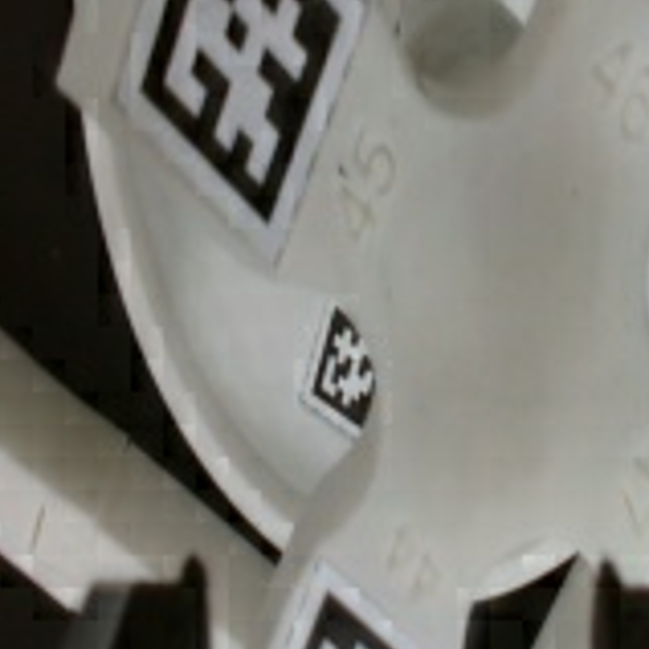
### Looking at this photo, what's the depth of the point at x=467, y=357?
Depth: 3 inches.

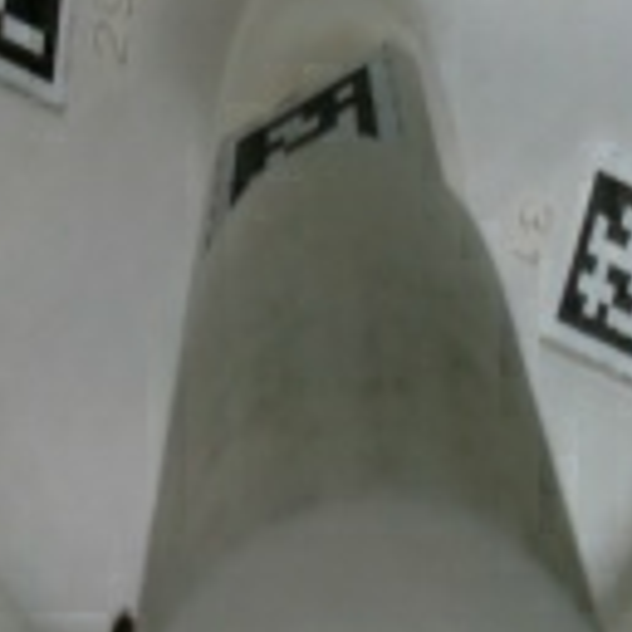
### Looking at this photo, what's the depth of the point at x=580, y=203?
Depth: 6 inches.

